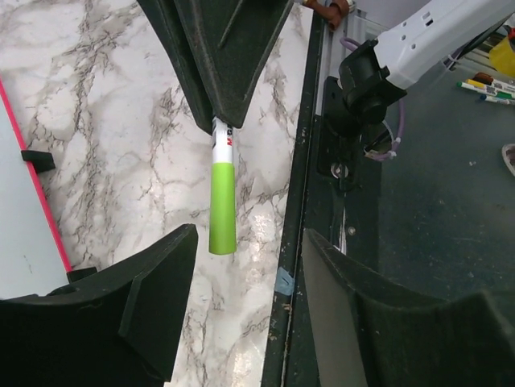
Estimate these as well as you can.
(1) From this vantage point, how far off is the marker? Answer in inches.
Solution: 5.5
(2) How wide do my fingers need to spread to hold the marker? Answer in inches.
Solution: 0.4
